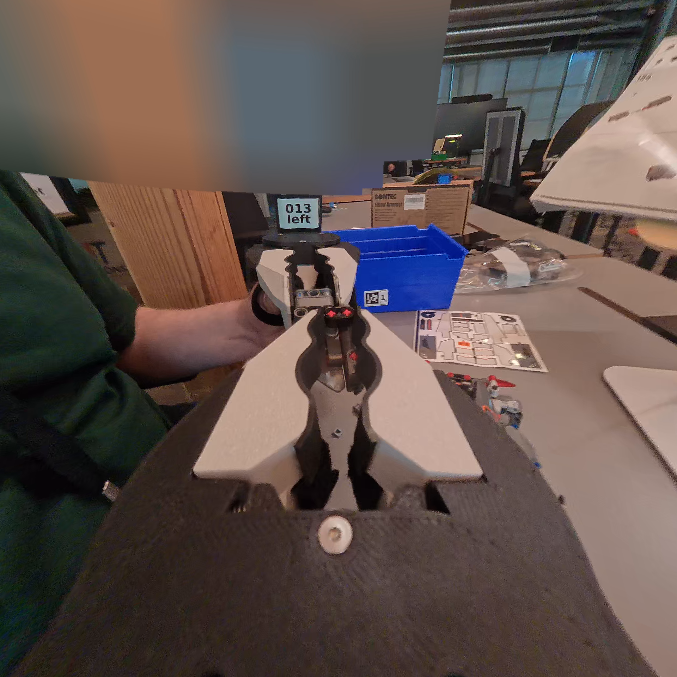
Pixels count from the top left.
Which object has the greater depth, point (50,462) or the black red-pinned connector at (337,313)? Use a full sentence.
Of point (50,462) and the black red-pinned connector at (337,313), the camera is farther from point (50,462).

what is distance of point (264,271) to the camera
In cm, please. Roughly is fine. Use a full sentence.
The range from the camera to point (264,271) is 19 cm.

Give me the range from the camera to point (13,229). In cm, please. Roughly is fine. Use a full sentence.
The distance from the camera to point (13,229) is 19 cm.

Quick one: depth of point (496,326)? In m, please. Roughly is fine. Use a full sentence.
In camera coordinates, point (496,326) has a depth of 0.44 m.

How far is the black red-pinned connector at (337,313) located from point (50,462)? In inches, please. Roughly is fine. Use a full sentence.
The straight-line distance between the black red-pinned connector at (337,313) and point (50,462) is 7 in.

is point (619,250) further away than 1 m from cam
yep

